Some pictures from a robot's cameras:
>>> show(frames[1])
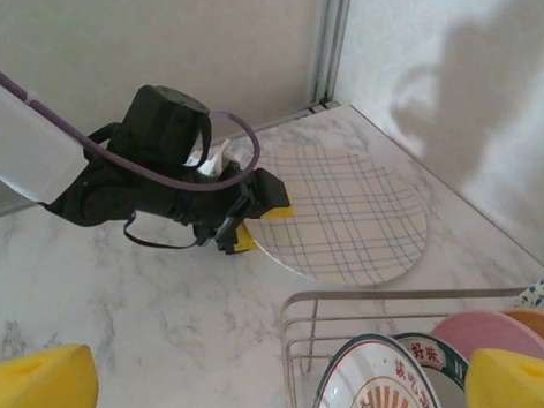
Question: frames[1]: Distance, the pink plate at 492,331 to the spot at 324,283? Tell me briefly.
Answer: About 23.6 centimetres apart.

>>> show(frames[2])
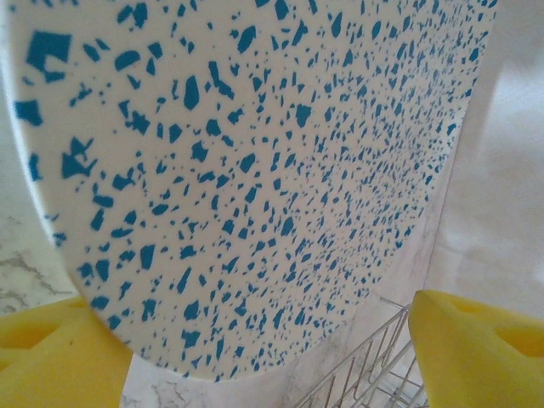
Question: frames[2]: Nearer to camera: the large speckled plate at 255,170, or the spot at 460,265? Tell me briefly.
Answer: The large speckled plate at 255,170, I think.

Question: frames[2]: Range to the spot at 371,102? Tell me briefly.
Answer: Around 14.6 centimetres.

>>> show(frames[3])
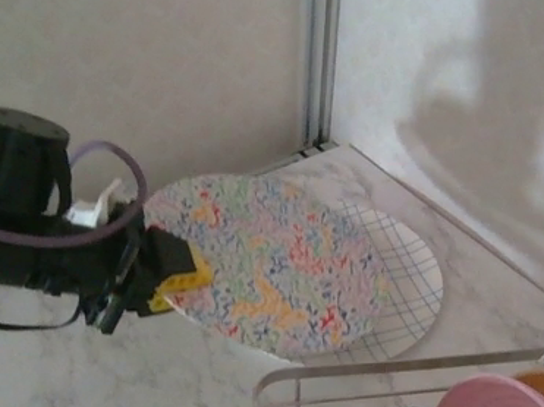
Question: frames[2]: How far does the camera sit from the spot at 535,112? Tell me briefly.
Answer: Close to 27.3 centimetres.

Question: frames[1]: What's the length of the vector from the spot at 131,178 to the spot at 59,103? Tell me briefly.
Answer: I get 28.2 centimetres.

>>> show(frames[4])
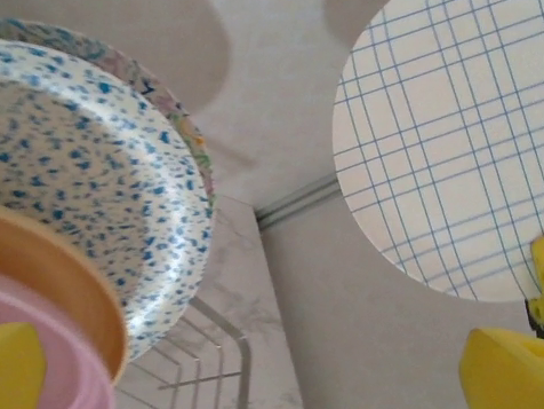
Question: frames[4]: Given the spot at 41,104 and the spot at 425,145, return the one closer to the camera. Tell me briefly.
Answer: I'd say the spot at 41,104.

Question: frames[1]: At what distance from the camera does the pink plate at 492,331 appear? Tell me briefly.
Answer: It's about 32.2 centimetres away.

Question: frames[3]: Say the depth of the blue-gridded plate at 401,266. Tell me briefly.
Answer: 65.6 centimetres.

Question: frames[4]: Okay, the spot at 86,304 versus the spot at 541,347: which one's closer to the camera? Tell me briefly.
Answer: Pretty sure it's the spot at 541,347.

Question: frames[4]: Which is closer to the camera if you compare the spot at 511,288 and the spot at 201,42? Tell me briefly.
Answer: Going with the spot at 511,288.

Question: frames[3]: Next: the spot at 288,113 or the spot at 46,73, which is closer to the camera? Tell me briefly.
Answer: the spot at 46,73

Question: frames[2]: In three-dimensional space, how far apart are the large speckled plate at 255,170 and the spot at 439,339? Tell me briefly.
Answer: Around 6.9 centimetres.

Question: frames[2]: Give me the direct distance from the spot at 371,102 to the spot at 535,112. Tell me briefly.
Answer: About 21.8 centimetres.

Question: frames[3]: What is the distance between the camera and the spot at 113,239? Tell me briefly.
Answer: Estimated at 44.5 centimetres.

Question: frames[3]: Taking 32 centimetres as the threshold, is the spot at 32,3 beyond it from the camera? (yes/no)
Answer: Yes.

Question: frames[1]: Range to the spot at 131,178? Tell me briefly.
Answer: The depth is 40.4 centimetres.

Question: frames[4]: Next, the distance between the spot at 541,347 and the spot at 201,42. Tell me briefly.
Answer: My estimate is 43.4 centimetres.

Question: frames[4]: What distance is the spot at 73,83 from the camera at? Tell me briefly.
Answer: 25.5 centimetres.

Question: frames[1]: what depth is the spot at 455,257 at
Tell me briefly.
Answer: Depth: 57.8 centimetres.

